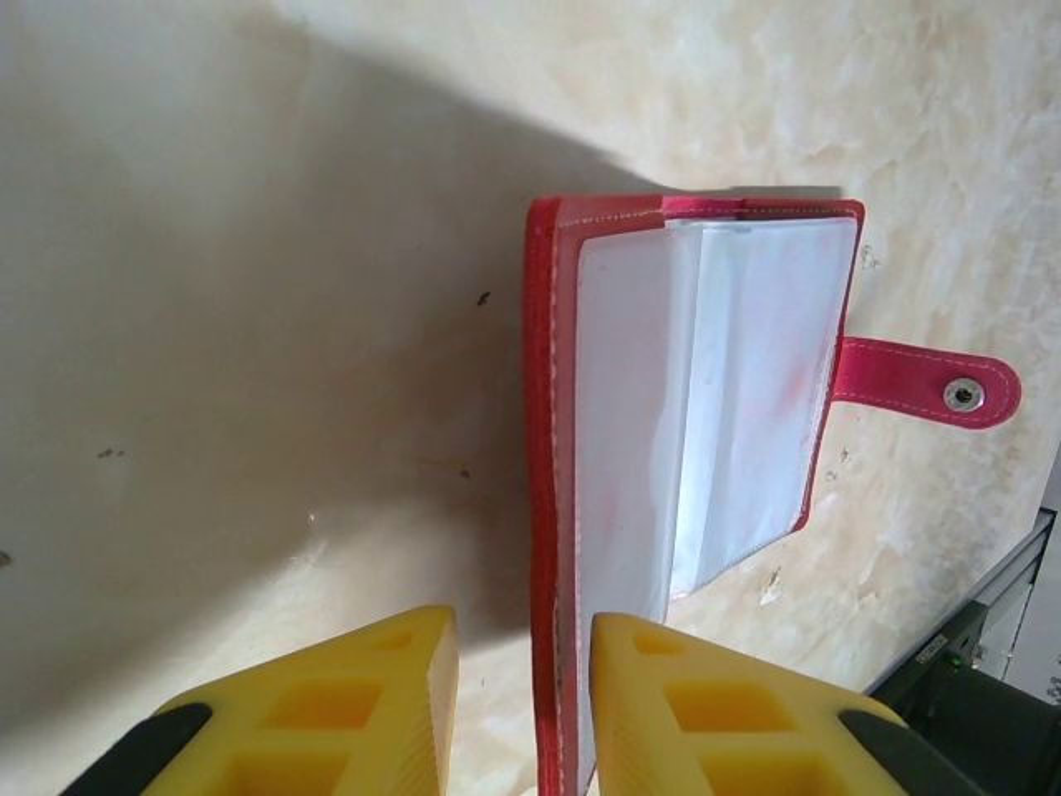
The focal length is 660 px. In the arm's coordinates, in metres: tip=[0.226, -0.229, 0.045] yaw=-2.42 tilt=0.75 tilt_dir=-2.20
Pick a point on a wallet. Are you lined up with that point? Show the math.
Wallet: at (690, 357)
Spot straight below the gripper: (525, 641)
Error right in the image ≈ 0.054 m
Error up in the image ≈ 0.031 m
Image right, in the arm's axes = (cos(yaw), sin(yaw)) = (cos(-2.42), sin(-2.42)) = (-0.751, -0.661)
Image up, in the arm's axes = (-sin(yaw), cos(yaw)) = (0.661, -0.751)
Move = error right × image right + error up × image up = 0.054 × (-0.751, -0.661) + 0.031 × (0.661, -0.751) = (-0.020, -0.059) m
Goal = tip + move = (0.226, -0.229) + (-0.020, -0.059) = (0.206, -0.288) m
Length of the move = √((-0.020)² + (-0.059)²) = 0.062 m
Lined up (within 0.02 m)? 0.062 ≥ 0.02, so no
